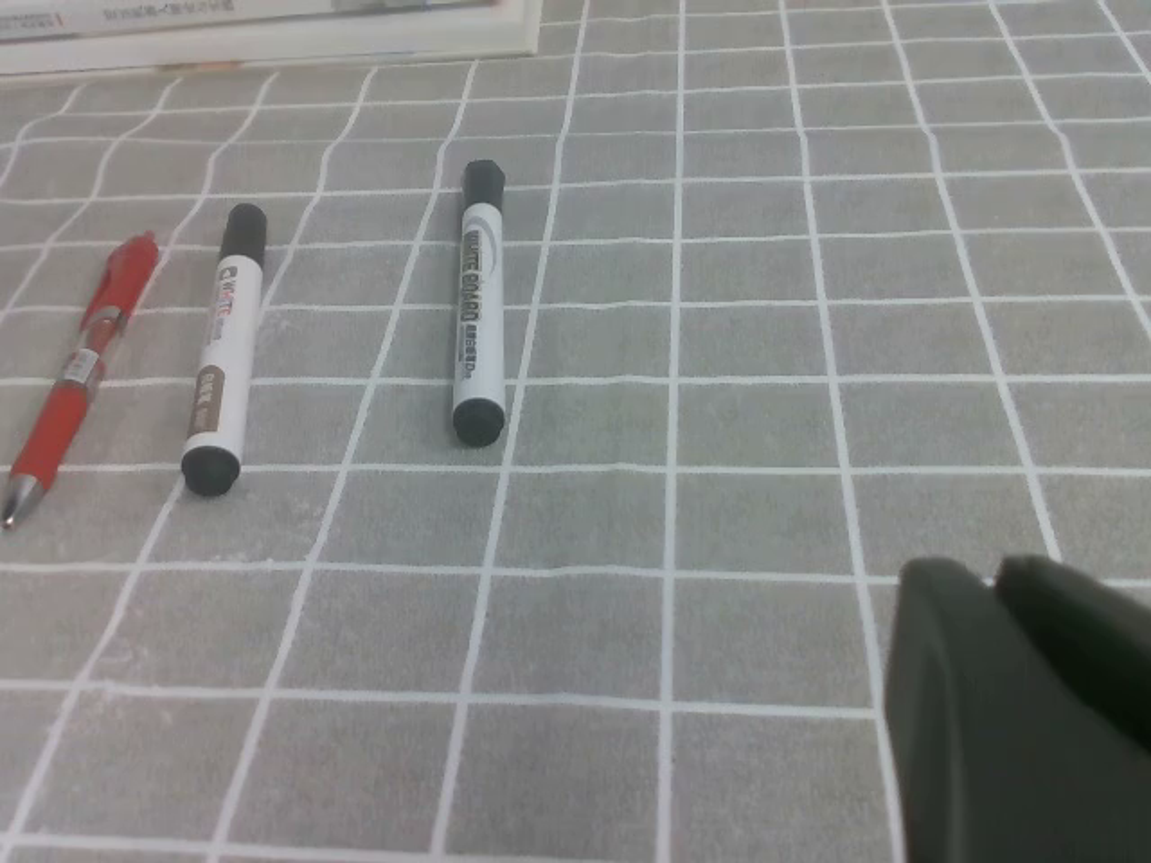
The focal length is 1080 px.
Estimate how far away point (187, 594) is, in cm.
28.7
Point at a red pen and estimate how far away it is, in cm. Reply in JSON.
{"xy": [74, 376], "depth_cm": 34.6}
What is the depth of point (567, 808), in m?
0.234
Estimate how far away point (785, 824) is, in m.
0.227
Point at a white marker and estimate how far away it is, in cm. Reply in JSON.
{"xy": [222, 347], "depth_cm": 34.2}
